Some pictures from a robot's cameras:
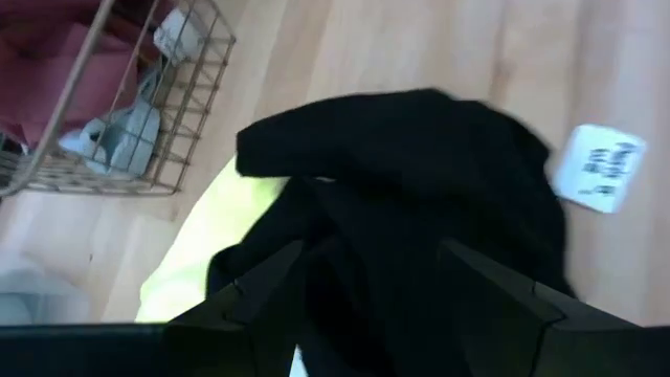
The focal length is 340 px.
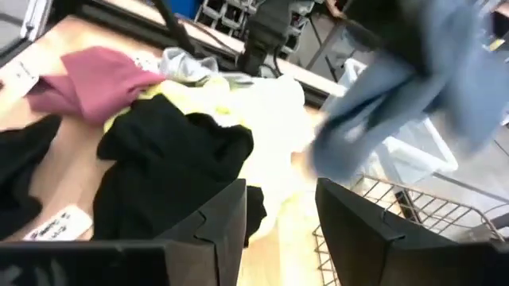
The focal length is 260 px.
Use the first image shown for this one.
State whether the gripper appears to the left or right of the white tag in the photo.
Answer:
left
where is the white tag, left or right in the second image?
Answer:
left
